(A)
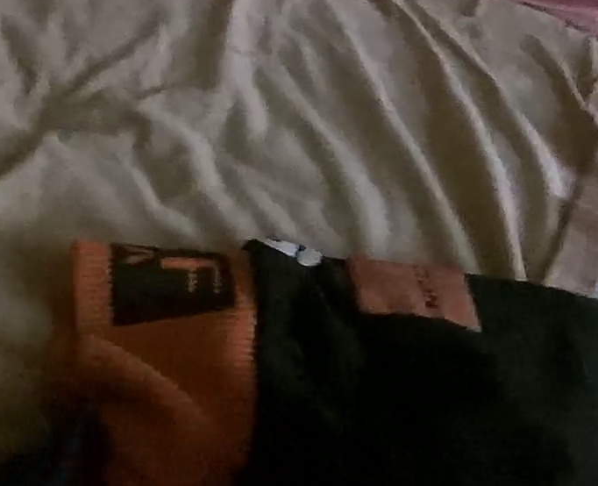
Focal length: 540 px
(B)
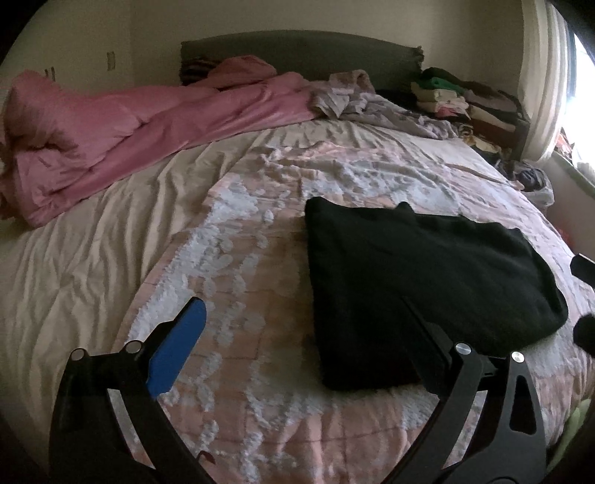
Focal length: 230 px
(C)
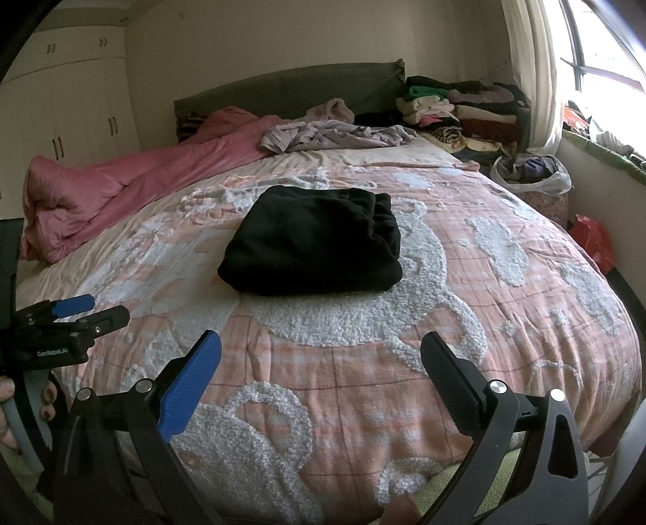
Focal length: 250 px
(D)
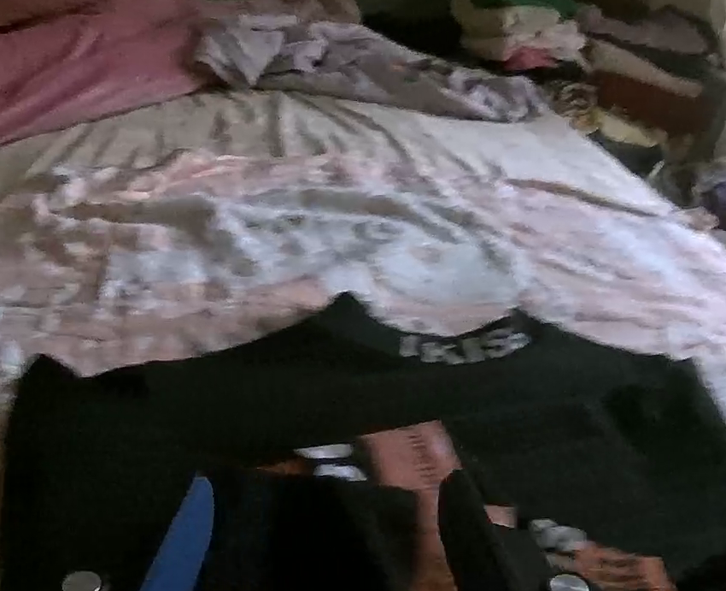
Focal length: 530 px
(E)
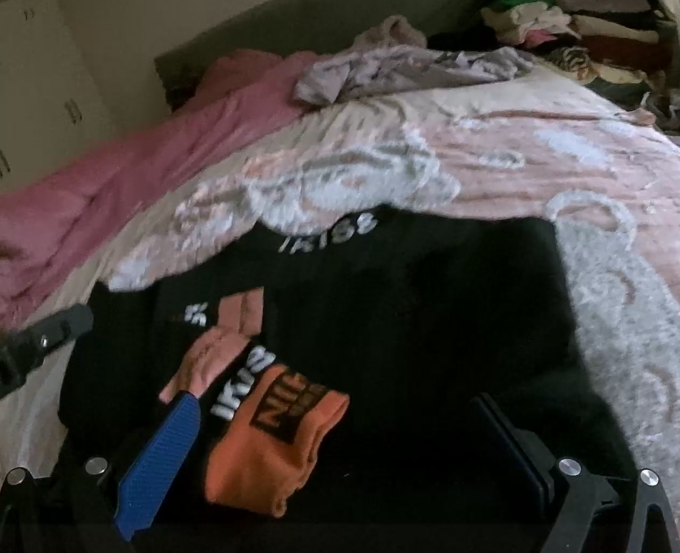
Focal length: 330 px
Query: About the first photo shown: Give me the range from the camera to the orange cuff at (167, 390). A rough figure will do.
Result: 11 centimetres.
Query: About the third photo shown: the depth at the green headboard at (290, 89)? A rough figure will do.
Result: 168 centimetres.
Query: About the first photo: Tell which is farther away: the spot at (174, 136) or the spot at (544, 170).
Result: The spot at (544, 170).
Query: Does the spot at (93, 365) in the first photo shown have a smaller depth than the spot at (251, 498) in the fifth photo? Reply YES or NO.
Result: YES.
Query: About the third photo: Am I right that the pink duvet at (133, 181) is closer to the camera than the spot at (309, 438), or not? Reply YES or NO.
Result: NO.
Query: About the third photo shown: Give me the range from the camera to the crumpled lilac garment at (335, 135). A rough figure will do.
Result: 99 centimetres.
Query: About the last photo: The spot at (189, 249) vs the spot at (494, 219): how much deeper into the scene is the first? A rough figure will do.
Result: 15 centimetres.
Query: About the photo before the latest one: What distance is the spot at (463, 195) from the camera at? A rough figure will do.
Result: 59 centimetres.
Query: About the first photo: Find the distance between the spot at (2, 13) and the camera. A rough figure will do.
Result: 25 centimetres.
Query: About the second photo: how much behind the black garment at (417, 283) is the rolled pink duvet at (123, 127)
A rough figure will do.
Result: 23 centimetres.
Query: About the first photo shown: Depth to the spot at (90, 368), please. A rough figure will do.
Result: 11 centimetres.
